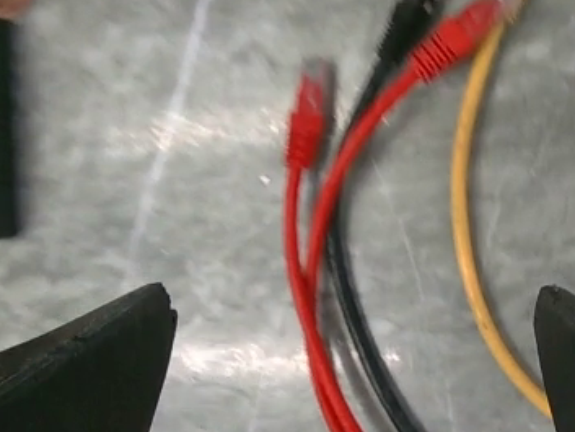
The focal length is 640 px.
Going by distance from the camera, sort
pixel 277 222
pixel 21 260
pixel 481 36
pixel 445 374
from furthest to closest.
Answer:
pixel 21 260 > pixel 277 222 > pixel 445 374 > pixel 481 36

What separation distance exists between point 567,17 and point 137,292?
7.00 inches

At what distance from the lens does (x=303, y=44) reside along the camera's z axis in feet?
0.848

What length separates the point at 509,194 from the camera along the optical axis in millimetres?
232

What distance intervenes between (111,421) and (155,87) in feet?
0.623

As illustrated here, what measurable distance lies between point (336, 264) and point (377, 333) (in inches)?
1.27

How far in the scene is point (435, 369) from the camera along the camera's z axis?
9.74 inches

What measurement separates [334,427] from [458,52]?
15.3 centimetres

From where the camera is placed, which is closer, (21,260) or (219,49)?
(219,49)

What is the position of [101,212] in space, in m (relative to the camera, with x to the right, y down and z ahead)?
(-0.082, -0.001, 0.300)

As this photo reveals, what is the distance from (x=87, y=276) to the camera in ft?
1.002

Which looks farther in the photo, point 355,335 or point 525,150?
point 355,335

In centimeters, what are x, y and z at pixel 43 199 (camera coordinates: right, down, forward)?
(-11.1, -0.7, 31.1)

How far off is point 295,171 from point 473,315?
0.288ft

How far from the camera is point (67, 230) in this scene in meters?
0.307

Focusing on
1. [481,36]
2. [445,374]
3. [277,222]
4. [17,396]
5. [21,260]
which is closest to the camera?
[17,396]

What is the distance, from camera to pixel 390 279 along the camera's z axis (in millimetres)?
252

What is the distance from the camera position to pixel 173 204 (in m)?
0.286

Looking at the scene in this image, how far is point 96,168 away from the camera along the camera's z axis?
29.9 cm

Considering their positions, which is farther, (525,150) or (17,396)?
(525,150)

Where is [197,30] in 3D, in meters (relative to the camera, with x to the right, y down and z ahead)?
(-0.037, -0.078, 0.275)

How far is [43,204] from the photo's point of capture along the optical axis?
0.311 m
